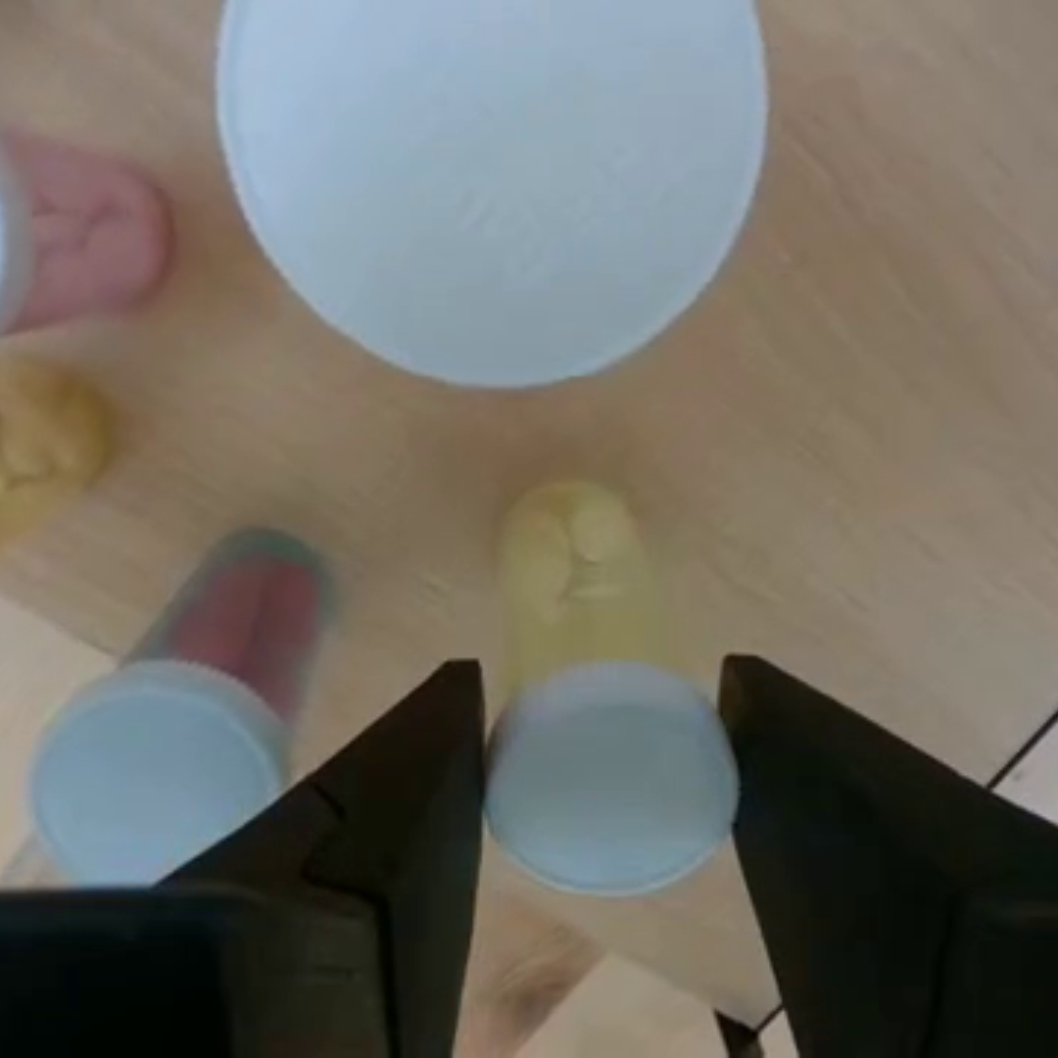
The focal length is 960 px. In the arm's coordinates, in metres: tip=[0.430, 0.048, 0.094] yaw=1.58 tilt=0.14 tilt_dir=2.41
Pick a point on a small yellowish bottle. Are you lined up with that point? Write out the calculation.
Small yellowish bottle: at (574, 574)
Where the gripper would land: (600, 704)
Offset right in the picture ≈ -0.001 m
Offset up in the picture ≈ 0.010 m
Picture right, in the arm's axes = (cos(yaw), sin(yaw)) = (cos(1.58), sin(1.58)) = (-0.009, 1.000)
Picture up, in the arm's axes = (-sin(yaw), cos(yaw)) = (-1.000, -0.009)
Move = offset right · picture right + offset up · picture up = -0.001 · (-0.009, 1.000) + 0.010 · (-1.000, -0.009) = (-0.010, -0.001) m
Goal = tip + move = (0.430, 0.048) + (-0.010, -0.001) = (0.420, 0.047) m
Distance to move = √((-0.010)² + (-0.001)²) = 0.010 m
Lined up (within 0.02 m)? 0.010 < 0.02, so yes
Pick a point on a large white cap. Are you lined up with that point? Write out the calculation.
Large white cap: at (489, 163)
Where the gripper would land: (600, 704)
Offset right in the picture ≈ -0.013 m
Offset up in the picture ≈ 0.056 m
Picture right, in the arm's axes = (cos(yaw), sin(yaw)) = (cos(1.58), sin(1.58)) = (-0.009, 1.000)
Picture up, in the arm's axes = (-sin(yaw), cos(yaw)) = (-1.000, -0.009)
Move = offset right · picture right + offset up · picture up = -0.013 · (-0.009, 1.000) + 0.056 · (-1.000, -0.009) = (-0.056, -0.014) m
Goal = tip + move = (0.430, 0.048) + (-0.056, -0.014) = (0.374, 0.034) m
Distance to move = √((-0.056)² + (-0.014)²) = 0.058 m
Lined up (within 0.02 m)? 0.058 ≥ 0.02, so no
